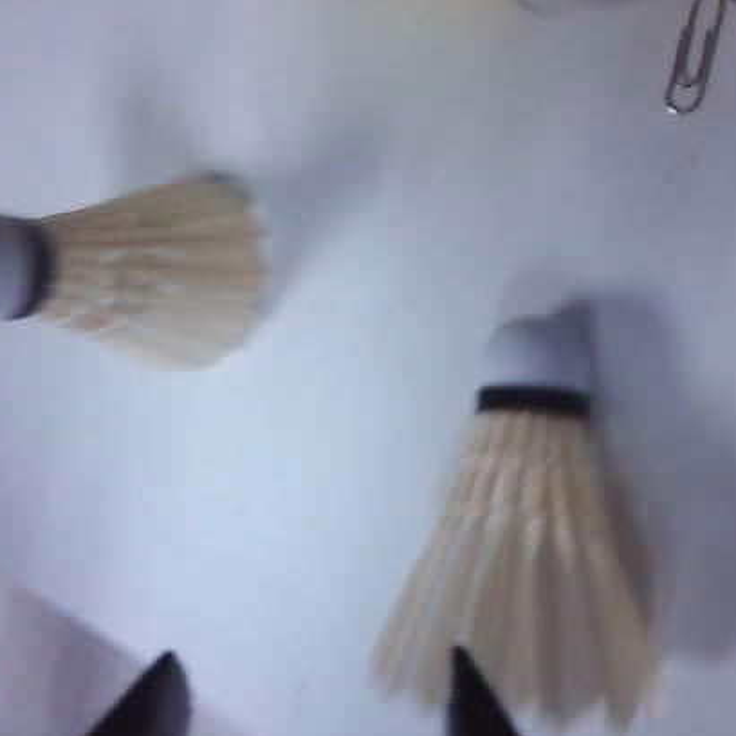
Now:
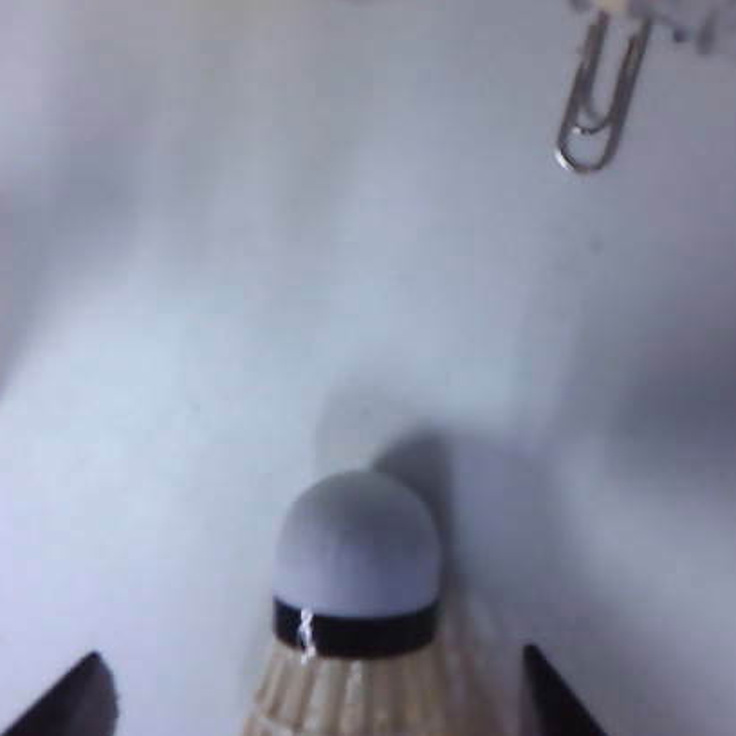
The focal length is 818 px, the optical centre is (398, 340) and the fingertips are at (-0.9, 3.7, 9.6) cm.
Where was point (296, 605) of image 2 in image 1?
[497, 384]
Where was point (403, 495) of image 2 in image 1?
[565, 326]
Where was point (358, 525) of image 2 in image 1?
[537, 335]
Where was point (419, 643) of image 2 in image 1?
[579, 410]
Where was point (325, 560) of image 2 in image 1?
[517, 354]
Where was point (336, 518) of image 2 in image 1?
[522, 331]
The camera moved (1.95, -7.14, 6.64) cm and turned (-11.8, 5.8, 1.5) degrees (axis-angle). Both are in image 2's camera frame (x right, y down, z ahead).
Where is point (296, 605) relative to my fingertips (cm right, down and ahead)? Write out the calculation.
Match in image 1: (497, 384)
Lens distortion: small
Without the rotation = (497, 384) rotated by (11.8, -5.8, -1.5) degrees = (413, 213)
Disparity in y = 213 - 605 = -392 px
Pixels from centre = 213 - 340 = -127 px
Depth = (focal length * move down - pixels from centre * move ahead) / disparity = (818 * (-7.14) - (-127) * 6.64) / (-392) = (-5840.52 - (-843.28)) / (-392) = -4997.24 / (-392) = 12.7 cm
Right of the camera = (x - centre x) * depth / focal length = (296 - 398) * 12.7 / 818 = -1.6 cm
Down from the camera = (y - centre y) * depth / focal length = (605 - 340) * 12.7 / 818 = 4.1 cm
Offset = (right, down, depth) - fingertips = (-1.6, 4.1, 12.7) - (-0.9, 3.7, 9.6) = (-0.7, 0.4, 3.1) cm
If I closed now, would that point be between the fingertips? no
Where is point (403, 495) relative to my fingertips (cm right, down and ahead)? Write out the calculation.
Match in image 1: (565, 326)
Lens distortion: small
Without the rotation = (565, 326) rotated by (11.8, -5.8, -1.5) degrees = (480, 153)
Disparity in y = 153 - 495 = -342 px
Pixels from centre = 153 - 340 = -187 px
Depth = (focal length * move down - pixels from centre * move ahead) / disparity = (818 * (-7.14) - (-187) * 6.64) / (-342) = (-5840.52 - (-1241.68)) / (-342) = -4598.84 / (-342) = 13.4 cm
Right of the camera = (x - centre x) * depth / focal length = (403 - 398) * 13.4 / 818 = 0.1 cm
Down from the camera = (y - centre y) * depth / focal length = (495 - 340) * 13.4 / 818 = 2.5 cm
Offset = (right, down, depth) - fingertips = (0.1, 2.5, 13.4) - (-0.9, 3.7, 9.6) = (1.0, -1.2, 3.8) cm
If I closed now, would that point be between the fingertips? no
